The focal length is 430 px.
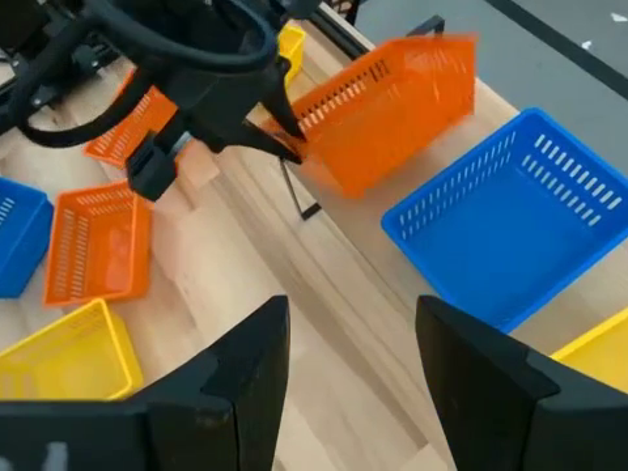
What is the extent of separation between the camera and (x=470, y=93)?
1.239ft

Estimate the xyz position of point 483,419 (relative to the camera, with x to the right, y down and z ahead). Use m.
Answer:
(0.030, 0.032, 0.074)

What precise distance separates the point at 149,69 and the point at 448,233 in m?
0.246

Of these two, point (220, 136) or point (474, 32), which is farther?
point (474, 32)

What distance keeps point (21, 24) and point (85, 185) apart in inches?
9.02

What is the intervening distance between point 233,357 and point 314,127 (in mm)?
336

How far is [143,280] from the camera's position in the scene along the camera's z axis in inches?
21.11

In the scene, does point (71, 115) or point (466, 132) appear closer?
point (466, 132)

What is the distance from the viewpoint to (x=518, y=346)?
76 millimetres

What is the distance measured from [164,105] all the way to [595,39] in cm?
160.2

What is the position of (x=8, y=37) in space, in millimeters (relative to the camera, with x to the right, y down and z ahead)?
(-416, -271, 582)

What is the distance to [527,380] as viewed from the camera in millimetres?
64

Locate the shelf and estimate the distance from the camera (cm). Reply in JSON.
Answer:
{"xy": [622, 295], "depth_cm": 31.7}

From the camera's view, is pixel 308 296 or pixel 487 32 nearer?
pixel 308 296

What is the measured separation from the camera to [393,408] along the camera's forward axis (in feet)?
1.485

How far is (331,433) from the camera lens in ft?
1.486

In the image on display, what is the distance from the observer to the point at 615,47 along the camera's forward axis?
149.4cm

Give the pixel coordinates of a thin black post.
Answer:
(309,209)

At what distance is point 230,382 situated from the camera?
63 millimetres
